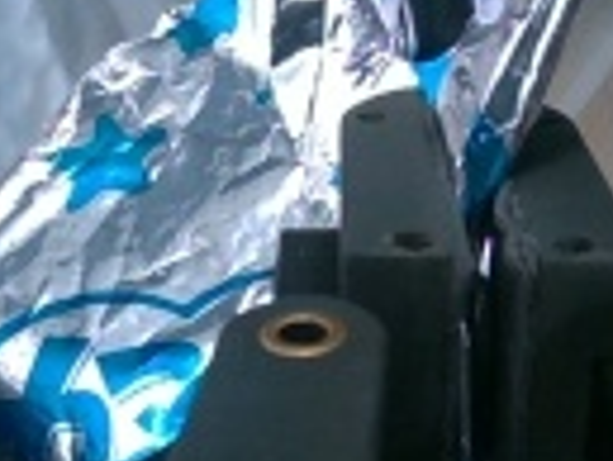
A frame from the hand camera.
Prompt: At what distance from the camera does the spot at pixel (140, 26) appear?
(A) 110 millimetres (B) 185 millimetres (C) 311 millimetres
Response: (C) 311 millimetres

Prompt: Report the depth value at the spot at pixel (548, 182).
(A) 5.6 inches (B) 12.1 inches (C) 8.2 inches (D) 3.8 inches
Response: (D) 3.8 inches

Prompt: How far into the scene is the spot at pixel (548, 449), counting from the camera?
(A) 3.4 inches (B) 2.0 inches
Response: (A) 3.4 inches

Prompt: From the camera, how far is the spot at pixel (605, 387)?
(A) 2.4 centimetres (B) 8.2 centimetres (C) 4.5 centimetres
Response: (B) 8.2 centimetres

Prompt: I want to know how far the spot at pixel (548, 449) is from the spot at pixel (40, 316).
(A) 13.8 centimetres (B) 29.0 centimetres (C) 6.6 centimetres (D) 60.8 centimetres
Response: (C) 6.6 centimetres

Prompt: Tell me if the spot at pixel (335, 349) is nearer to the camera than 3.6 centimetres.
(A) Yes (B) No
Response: (B) No

